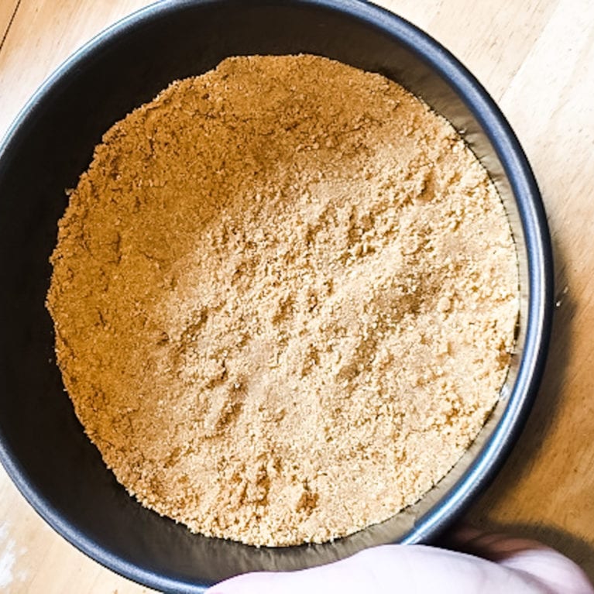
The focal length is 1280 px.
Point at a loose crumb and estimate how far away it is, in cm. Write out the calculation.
Position in the image: (281, 301)
Edges: (253, 543), (313, 60)
Apparent size = √((313 - 253)² + (543 - 60)²) = 487 px
Actual size ≈ 20.0 cm
Depth = focal length × actual size / apparent size = 1280 × 20.0 / 487 = 52.6 cm
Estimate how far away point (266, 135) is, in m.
0.53
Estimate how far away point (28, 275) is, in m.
0.54
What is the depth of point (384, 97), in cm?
52.6
